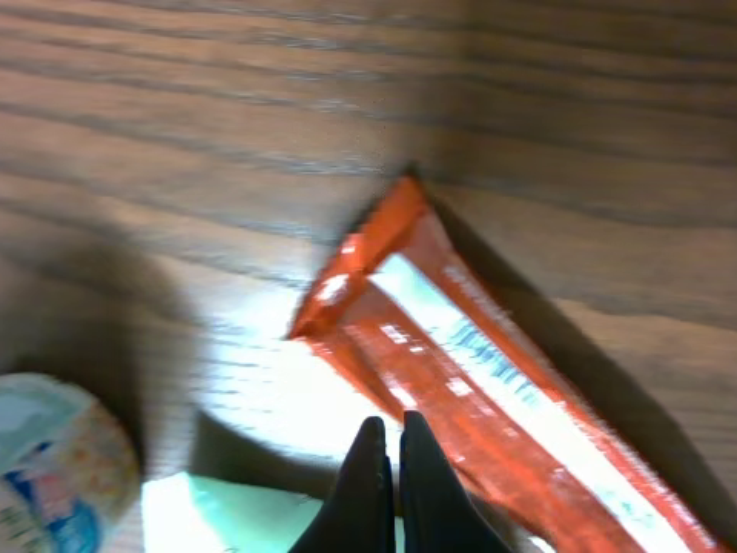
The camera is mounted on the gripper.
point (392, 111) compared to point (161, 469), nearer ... Point (392, 111).
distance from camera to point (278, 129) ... 13.6 cm.
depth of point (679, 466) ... 15.0 cm.
